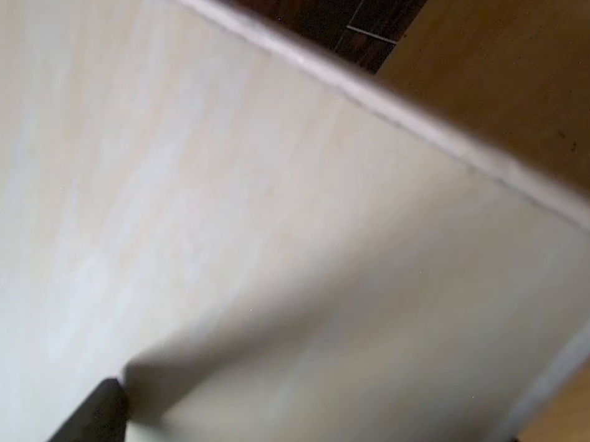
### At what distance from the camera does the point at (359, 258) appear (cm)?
7.1 cm.

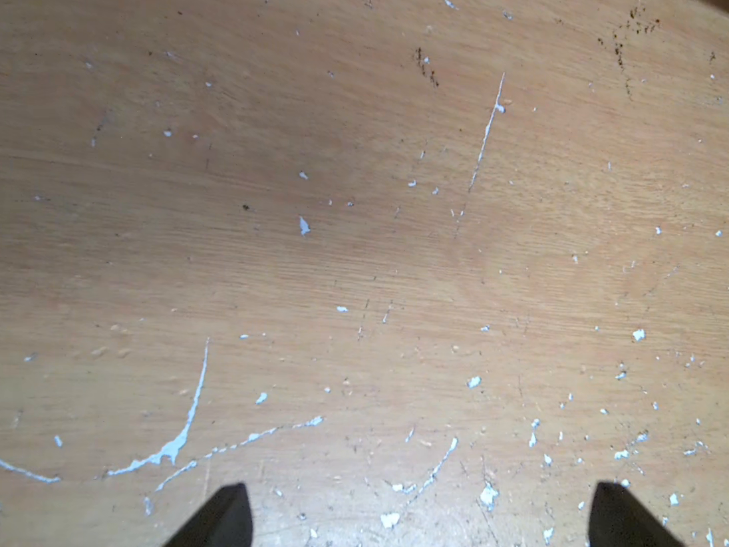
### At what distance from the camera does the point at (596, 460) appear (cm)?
23.4 cm.

